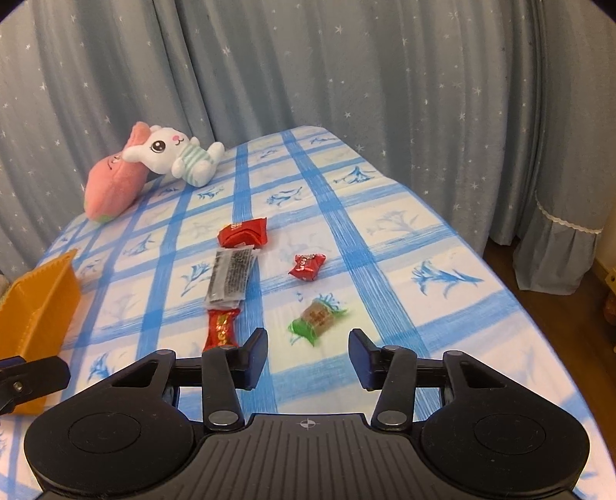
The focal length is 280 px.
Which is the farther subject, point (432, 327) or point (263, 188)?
point (263, 188)

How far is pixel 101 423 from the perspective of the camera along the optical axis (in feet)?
0.148

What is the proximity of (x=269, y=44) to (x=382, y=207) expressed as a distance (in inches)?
23.80

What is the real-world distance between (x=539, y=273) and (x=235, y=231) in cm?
122.2

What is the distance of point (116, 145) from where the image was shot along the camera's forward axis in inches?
25.78

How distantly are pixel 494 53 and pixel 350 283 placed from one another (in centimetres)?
95.7

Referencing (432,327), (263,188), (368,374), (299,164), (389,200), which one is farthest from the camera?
(299,164)

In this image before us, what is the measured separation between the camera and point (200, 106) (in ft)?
2.071

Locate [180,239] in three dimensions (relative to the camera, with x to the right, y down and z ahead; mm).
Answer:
(-182, -39, 385)

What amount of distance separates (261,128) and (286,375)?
2.197 ft

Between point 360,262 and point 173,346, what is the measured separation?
0.651 feet

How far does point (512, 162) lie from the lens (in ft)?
2.995

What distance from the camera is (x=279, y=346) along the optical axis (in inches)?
8.92

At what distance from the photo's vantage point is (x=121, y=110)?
2.039ft

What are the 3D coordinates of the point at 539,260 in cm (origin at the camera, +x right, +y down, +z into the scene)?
(96.3, -2.5, 90.5)

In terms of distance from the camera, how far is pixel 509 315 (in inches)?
7.48

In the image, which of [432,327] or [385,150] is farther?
[385,150]

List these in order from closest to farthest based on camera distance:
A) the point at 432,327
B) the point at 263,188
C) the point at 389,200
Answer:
the point at 432,327 → the point at 389,200 → the point at 263,188

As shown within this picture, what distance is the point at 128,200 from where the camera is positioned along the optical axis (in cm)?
52.5

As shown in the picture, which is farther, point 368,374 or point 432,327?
point 432,327

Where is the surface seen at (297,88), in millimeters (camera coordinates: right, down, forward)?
(-25, -489, 682)

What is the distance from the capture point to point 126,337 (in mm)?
266

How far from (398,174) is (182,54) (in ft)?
2.536
